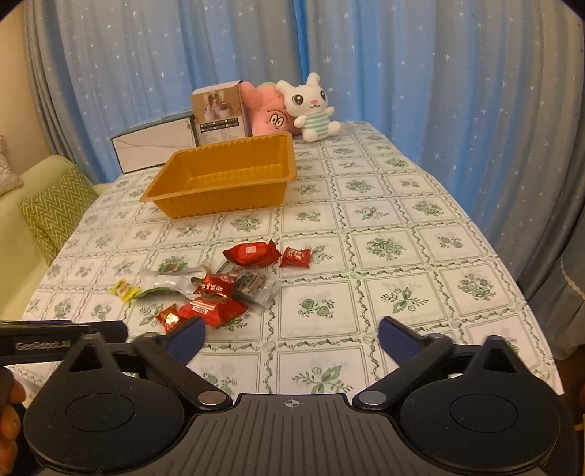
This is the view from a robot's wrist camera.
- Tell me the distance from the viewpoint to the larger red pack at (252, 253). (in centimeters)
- 32.9 centimeters.
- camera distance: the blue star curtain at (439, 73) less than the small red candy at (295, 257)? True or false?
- False.
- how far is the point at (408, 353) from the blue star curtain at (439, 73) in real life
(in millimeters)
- 966 millimeters.
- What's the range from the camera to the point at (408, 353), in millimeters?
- 95 millimeters.
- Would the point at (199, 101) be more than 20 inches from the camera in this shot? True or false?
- True.
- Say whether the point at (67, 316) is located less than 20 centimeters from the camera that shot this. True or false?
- False.
